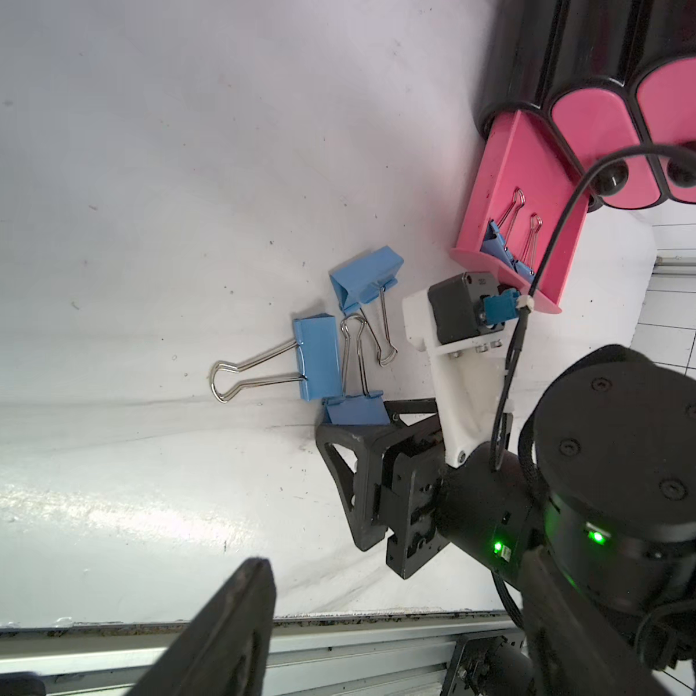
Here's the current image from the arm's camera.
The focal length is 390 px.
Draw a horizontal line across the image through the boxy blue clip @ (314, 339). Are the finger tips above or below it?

In the image, the finger tips are below the boxy blue clip @ (314, 339).

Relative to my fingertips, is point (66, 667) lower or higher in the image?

Point (66, 667) is lower in the image.

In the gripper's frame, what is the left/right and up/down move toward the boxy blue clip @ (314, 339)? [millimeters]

Go 43 mm to the left and 20 mm down.

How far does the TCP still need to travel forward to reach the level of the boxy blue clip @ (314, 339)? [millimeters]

164 mm forward.

